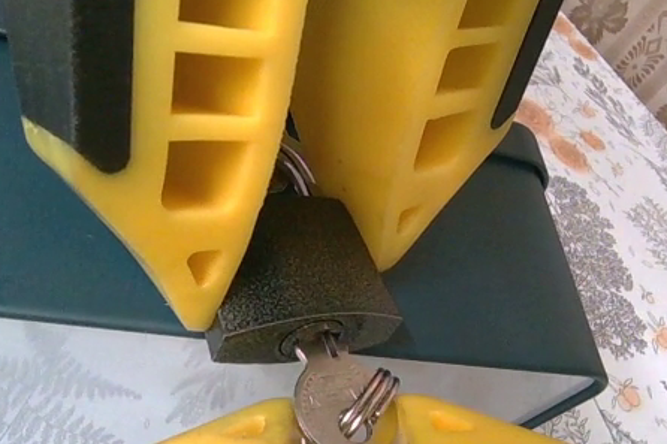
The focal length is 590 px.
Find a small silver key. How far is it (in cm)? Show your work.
Pixel: (341, 399)
Edges: (295, 401), (391, 401)
Size in the image = 391 − 295 = 96 px
Physical size ≈ 1.4 cm
Distance from the camera = focal length × physical size / size in the image = 590 × 1.4 / 96 = 8.6 cm
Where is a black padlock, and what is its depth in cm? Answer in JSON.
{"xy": [308, 272], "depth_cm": 9.3}
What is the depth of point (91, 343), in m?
0.10
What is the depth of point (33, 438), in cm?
13.8
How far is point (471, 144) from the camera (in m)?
0.10
